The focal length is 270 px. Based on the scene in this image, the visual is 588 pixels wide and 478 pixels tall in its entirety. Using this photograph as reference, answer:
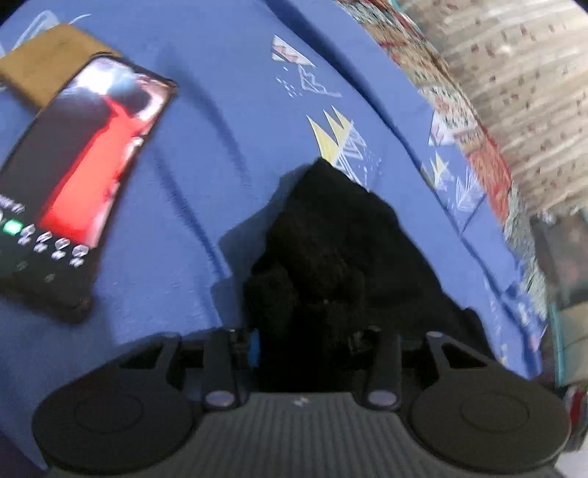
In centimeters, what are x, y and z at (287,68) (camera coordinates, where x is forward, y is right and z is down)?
(26.9, -1.5, -21.5)

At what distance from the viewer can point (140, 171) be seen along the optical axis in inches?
4.89

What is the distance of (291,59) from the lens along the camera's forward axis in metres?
0.291

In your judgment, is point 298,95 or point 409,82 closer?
point 298,95

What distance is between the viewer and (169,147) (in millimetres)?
138

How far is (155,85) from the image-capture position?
135 mm

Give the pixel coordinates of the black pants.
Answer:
(330, 250)

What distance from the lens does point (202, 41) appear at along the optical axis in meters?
0.189

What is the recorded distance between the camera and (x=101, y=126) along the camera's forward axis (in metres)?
0.106

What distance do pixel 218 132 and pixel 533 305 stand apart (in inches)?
41.65

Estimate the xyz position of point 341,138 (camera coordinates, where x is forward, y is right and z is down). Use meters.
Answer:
(0.276, 0.044, -0.124)

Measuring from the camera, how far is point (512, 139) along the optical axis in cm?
101.0

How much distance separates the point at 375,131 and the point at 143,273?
1.205 feet

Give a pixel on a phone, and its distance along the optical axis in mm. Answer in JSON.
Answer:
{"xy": [74, 191], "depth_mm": 92}

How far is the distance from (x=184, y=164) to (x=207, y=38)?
167 millimetres

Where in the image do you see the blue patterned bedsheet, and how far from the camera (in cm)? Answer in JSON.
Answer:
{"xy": [206, 154], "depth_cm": 15.3}

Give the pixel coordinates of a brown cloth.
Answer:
[48, 66]

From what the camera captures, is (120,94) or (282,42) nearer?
(120,94)

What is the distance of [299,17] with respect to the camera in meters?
0.346

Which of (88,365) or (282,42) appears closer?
(88,365)

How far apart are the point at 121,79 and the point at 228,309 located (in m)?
0.157
